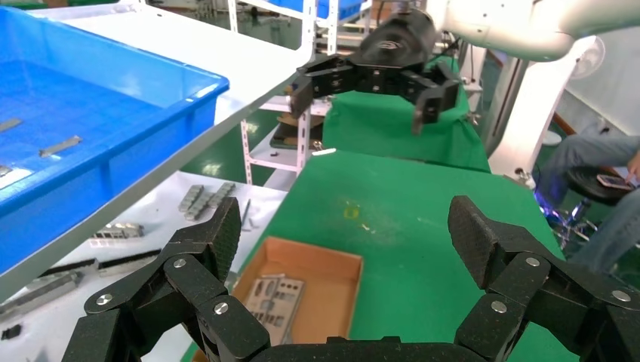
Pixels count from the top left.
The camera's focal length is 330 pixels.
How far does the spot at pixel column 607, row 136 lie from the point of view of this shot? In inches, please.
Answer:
Estimated at 69.4 in.
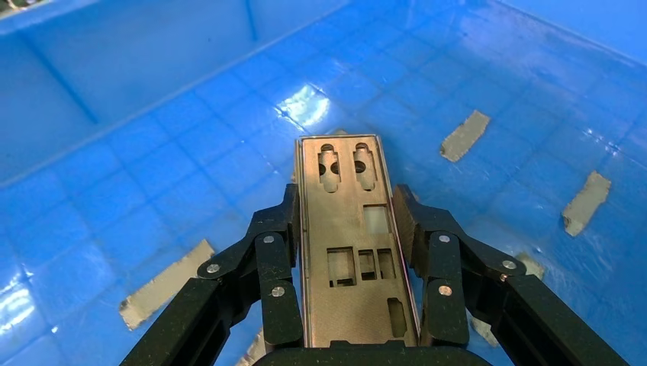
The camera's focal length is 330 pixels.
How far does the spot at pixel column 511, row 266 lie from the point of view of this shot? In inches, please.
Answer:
Estimated at 4.0 in.
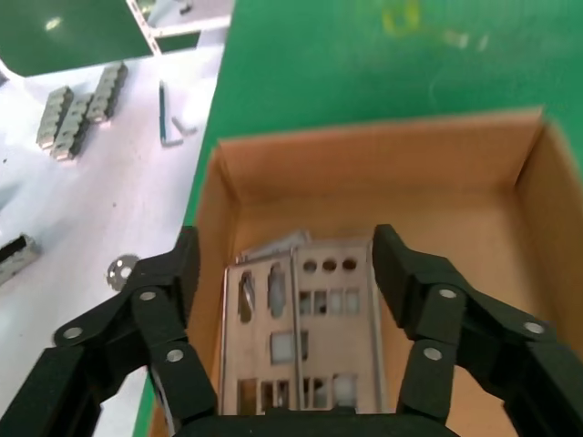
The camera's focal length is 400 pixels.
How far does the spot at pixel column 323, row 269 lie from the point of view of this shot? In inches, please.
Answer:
Estimated at 8.6 in.
